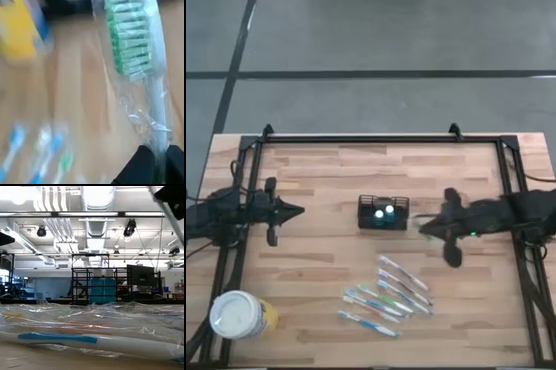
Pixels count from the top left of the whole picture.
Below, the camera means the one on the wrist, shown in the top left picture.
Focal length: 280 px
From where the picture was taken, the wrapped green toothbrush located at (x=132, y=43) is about 10.9 cm away.
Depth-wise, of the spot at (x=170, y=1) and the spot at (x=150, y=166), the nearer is the spot at (x=150, y=166).
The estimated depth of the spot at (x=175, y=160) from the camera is 8.7 cm.
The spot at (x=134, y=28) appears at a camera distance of 10.8 cm.
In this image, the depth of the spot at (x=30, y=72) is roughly 54.5 cm.
